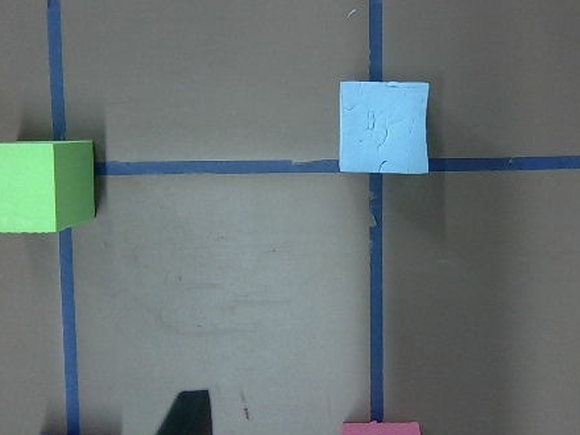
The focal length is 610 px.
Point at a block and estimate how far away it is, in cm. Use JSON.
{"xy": [382, 114], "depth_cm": 39.9}
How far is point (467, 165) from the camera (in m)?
0.46
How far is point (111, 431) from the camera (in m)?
0.48
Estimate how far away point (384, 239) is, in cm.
46.5
